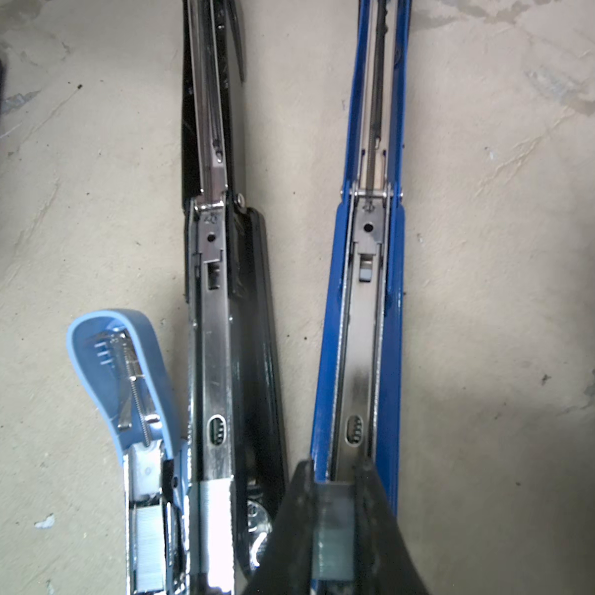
Hey, in this wrist-cam shot, is the blue stapler at 394,309 down or up from the short grey staple strip at 333,538? Answer: Up.
Which side of the small light-blue stapler at 121,361 is the short grey staple strip at 333,538 on in the image, left or right? Answer: Right.
Which lateral direction should the end effector move to line up with the blue stapler at 394,309? Answer: Right.
If the gripper moves 80 millimeters forward, will its fingertips undershoot the blue stapler at 394,309? Answer: No.
